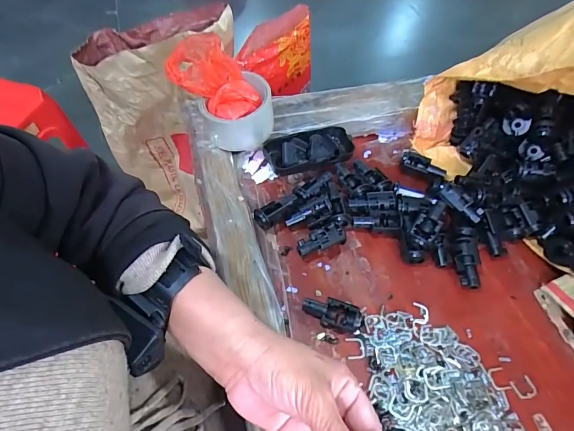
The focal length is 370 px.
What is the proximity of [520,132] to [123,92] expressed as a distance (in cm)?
68.2

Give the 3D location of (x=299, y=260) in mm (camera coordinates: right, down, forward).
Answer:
(12, 49, 403)

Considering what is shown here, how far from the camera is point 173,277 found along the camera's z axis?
0.853ft

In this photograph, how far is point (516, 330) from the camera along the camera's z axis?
0.384 metres

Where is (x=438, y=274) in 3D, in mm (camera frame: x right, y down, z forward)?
(159, 62, 412)

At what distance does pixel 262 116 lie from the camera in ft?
1.441

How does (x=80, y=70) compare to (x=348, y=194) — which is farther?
(x=80, y=70)

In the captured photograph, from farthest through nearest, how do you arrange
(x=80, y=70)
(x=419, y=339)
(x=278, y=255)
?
(x=80, y=70) → (x=278, y=255) → (x=419, y=339)

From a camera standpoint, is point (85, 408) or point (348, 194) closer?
point (85, 408)

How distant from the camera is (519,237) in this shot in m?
0.432

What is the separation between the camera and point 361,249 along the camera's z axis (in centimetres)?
41.9

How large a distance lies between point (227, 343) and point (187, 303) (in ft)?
0.127

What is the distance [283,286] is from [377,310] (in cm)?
9.5

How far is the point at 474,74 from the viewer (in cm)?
46.8

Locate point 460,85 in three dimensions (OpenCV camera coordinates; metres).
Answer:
(0.216, -0.164, 0.495)

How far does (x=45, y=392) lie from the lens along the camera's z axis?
0.482 feet

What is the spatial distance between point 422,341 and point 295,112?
1.014 feet

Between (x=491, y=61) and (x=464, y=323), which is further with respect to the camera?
(x=491, y=61)

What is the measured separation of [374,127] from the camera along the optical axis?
0.519m

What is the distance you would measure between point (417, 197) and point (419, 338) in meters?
0.160

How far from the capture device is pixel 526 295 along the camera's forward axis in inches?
16.05

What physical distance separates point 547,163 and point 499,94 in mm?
98

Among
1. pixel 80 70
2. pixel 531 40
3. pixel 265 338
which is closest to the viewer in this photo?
pixel 265 338
